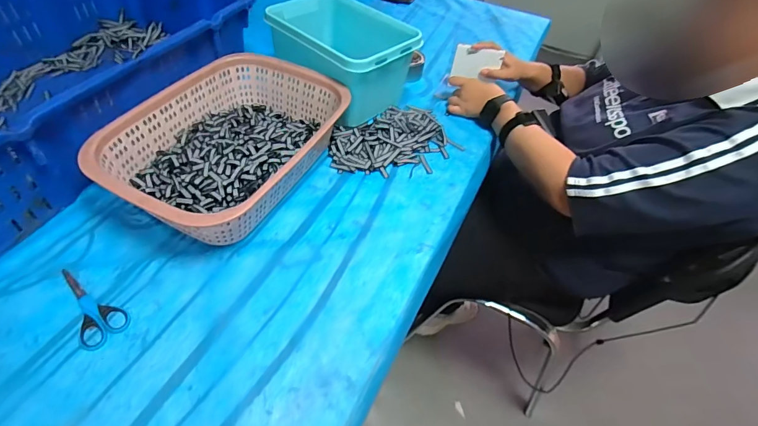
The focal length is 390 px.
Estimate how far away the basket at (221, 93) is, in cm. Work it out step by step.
Endpoints: (290, 63), (149, 214)
True size: about 32.9 cm
Size in the image = sqrt((290 - 149)^2 + (214 - 63)^2) = 207 px
Depth = focal length * true size / size in the image = 390 * 32.9 / 207 = 62.0 cm
